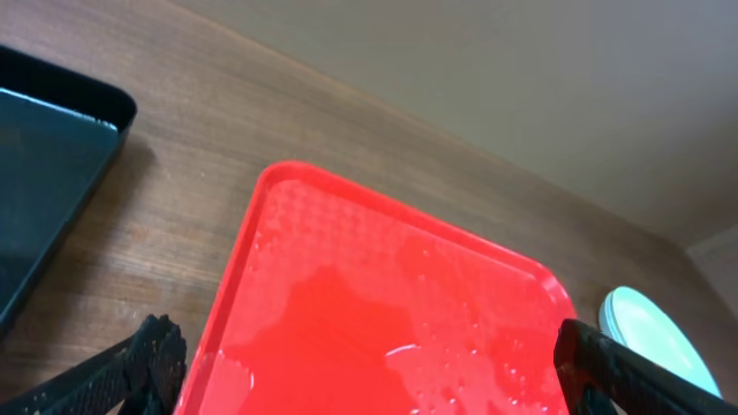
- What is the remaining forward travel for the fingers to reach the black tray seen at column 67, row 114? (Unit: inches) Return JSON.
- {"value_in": 8.9}
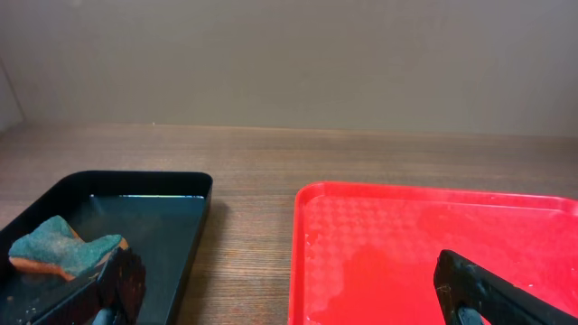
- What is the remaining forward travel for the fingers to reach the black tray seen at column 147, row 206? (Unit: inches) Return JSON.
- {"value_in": 9.3}
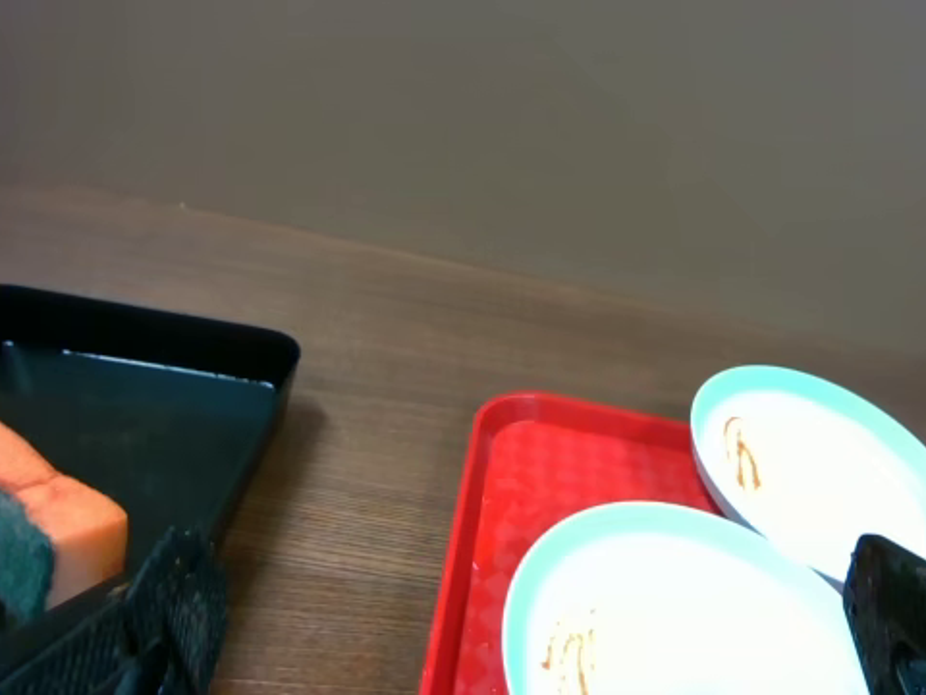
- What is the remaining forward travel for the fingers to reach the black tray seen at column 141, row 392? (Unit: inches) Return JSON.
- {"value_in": 9.0}
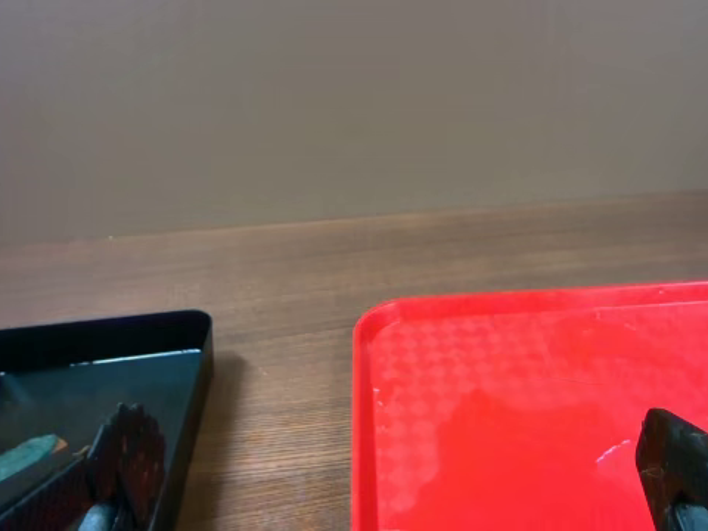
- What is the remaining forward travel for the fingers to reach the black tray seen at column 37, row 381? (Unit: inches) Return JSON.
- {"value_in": 8.2}
